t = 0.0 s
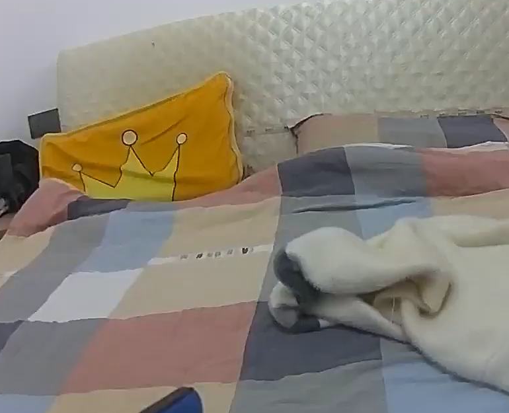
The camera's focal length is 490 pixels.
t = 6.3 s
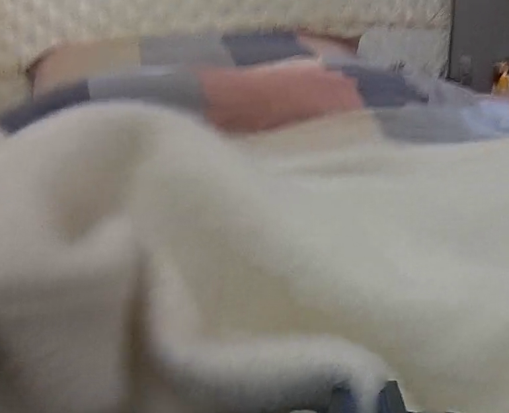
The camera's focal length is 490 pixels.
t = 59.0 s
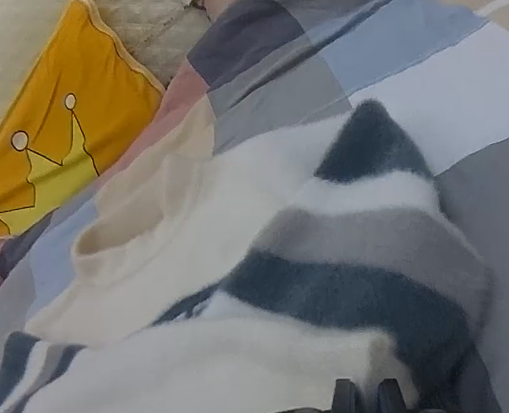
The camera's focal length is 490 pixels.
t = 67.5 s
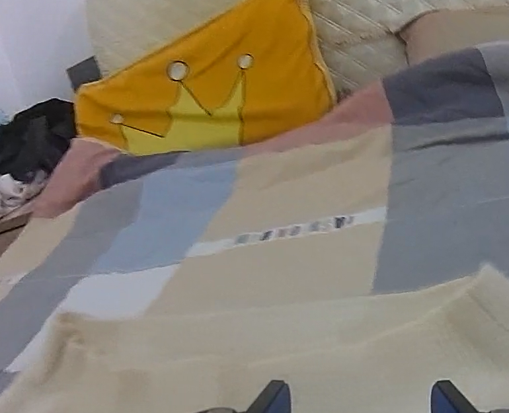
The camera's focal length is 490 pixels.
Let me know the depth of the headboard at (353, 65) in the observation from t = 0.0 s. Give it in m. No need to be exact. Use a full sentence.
The headboard at (353, 65) in the observation from t = 0.0 s sits 1.33 metres from the camera.
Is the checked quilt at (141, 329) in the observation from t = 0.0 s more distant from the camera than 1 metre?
no
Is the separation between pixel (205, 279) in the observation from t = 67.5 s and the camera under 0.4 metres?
no
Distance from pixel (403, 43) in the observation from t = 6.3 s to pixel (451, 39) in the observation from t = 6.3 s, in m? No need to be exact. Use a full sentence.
The 3D distance between pixel (451, 39) in the observation from t = 6.3 s and pixel (403, 43) in the observation from t = 6.3 s comes to 0.16 metres.
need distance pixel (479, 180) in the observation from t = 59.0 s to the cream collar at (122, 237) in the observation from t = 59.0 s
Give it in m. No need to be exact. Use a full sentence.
Going straight from pixel (479, 180) in the observation from t = 59.0 s to the cream collar at (122, 237) in the observation from t = 59.0 s covers 0.37 metres.
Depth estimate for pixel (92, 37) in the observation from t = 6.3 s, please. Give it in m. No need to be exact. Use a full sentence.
Pixel (92, 37) in the observation from t = 6.3 s sits 0.94 metres from the camera.
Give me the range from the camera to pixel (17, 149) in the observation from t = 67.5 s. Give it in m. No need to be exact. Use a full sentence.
In camera coordinates, pixel (17, 149) in the observation from t = 67.5 s has a depth of 1.29 metres.
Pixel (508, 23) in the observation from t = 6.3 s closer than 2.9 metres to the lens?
yes
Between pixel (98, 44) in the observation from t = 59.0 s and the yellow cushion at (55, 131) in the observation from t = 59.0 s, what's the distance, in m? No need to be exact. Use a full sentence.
The segment joining pixel (98, 44) in the observation from t = 59.0 s and the yellow cushion at (55, 131) in the observation from t = 59.0 s has a length of 0.19 metres.
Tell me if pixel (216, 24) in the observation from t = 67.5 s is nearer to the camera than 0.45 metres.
no
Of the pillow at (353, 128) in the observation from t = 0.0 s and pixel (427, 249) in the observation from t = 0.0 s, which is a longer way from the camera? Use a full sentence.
Of the pair the pillow at (353, 128) in the observation from t = 0.0 s and pixel (427, 249) in the observation from t = 0.0 s, the one farther out is the pillow at (353, 128) in the observation from t = 0.0 s.
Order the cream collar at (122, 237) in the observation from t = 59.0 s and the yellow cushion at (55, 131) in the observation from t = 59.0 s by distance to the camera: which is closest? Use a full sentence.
Between the cream collar at (122, 237) in the observation from t = 59.0 s and the yellow cushion at (55, 131) in the observation from t = 59.0 s, the lens is nearest to the cream collar.
